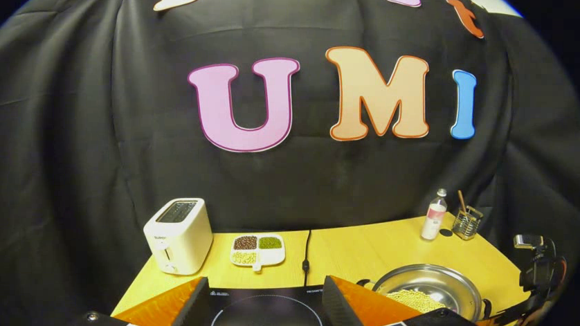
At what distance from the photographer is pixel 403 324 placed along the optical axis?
0.194 feet

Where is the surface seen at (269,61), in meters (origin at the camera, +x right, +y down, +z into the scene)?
(-0.047, -0.314, 0.543)

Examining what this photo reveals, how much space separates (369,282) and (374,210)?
306 millimetres

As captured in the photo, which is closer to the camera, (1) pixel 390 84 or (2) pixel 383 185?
(1) pixel 390 84

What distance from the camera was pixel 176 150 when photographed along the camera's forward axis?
0.609 meters

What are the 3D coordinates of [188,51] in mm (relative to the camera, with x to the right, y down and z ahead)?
(-284, -386, 528)

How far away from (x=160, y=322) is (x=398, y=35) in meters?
0.809

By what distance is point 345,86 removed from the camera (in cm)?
56.3

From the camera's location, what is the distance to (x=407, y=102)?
1.889ft

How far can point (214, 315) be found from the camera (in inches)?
11.79

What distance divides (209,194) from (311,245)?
36.5 cm

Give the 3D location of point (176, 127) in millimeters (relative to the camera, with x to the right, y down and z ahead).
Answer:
(-332, -127, 590)

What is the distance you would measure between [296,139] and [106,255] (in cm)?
77.2

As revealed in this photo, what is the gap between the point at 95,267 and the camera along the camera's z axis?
0.434 meters

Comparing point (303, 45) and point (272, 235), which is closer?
point (303, 45)

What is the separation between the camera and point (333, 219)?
69.2 cm

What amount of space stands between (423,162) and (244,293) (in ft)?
2.250

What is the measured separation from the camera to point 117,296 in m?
0.479

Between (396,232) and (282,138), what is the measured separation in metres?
0.514

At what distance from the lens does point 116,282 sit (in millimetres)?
498
